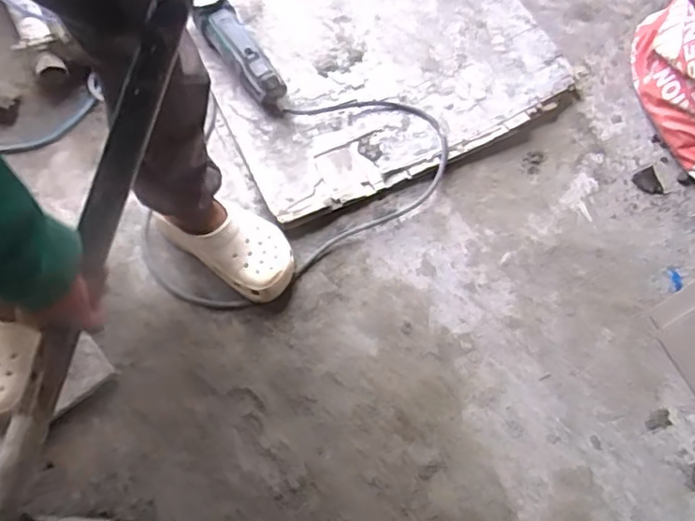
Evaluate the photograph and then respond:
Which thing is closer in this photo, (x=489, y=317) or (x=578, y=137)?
(x=489, y=317)

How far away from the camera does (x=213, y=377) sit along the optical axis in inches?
37.25

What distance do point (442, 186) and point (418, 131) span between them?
104mm

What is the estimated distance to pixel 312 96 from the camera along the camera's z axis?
111.2 centimetres

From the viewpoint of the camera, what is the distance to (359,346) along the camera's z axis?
956mm

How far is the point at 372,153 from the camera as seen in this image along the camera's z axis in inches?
41.77

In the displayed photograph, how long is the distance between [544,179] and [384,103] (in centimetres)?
30.3

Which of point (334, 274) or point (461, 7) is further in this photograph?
point (461, 7)

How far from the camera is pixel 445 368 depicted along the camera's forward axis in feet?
3.063

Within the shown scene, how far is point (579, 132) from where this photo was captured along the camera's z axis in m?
1.065

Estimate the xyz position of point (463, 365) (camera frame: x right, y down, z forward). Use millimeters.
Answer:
(174, 155, 936)

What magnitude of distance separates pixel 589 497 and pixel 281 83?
791 millimetres

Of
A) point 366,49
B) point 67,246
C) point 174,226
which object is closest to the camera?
point 67,246

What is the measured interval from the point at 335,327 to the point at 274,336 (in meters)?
0.092

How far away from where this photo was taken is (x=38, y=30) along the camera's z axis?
3.661ft

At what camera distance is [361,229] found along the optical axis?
103.2 centimetres

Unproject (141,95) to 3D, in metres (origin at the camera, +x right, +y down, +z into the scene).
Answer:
(-0.185, -0.150, 0.585)

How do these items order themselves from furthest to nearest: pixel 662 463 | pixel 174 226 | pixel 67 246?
pixel 174 226
pixel 662 463
pixel 67 246

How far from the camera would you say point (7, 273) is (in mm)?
499

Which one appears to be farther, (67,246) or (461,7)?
(461,7)

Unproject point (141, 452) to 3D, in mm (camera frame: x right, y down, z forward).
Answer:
(-282, 265, 893)

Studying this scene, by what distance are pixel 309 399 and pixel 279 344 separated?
0.095 meters

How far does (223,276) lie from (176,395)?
0.618 ft
